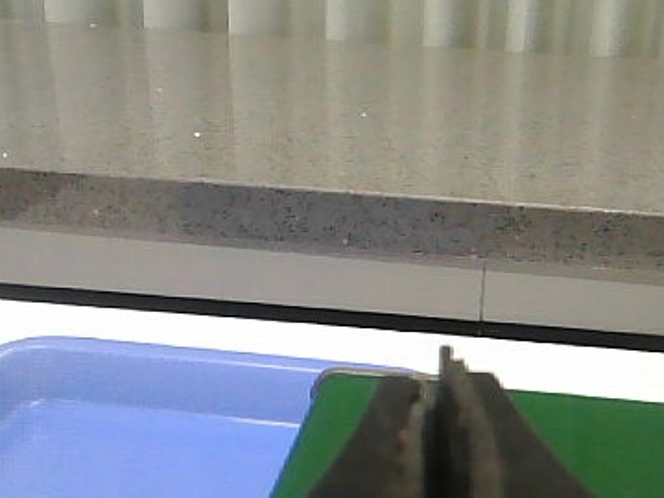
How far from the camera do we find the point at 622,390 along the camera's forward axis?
1.743ft

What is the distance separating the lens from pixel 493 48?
1.087m

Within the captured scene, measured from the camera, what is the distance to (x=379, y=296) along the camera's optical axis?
2.015 ft

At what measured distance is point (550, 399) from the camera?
39.7 centimetres

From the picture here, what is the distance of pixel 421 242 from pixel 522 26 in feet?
1.822

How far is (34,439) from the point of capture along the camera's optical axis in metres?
0.494

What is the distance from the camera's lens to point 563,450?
1.194ft

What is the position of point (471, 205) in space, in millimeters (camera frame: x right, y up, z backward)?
(88, 27, -565)

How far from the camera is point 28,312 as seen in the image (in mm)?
633

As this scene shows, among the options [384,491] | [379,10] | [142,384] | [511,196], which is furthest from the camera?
[379,10]

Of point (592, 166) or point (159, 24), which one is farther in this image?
point (159, 24)

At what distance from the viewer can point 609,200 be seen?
56.7 cm

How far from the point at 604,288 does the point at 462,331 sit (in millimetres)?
100

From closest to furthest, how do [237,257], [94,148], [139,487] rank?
[139,487] < [237,257] < [94,148]

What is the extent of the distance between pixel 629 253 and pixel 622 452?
0.732ft

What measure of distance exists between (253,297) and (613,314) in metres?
0.244

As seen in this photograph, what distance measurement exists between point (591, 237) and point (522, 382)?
0.335ft

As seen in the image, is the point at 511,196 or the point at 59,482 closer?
the point at 59,482

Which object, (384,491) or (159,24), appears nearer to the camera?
(384,491)

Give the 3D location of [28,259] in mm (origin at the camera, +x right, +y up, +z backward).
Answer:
(-205, -6, -647)

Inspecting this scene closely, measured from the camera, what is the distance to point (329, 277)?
61.5 cm

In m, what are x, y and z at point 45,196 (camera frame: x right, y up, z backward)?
(-0.187, 0.035, -0.622)

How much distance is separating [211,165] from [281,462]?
0.238 m
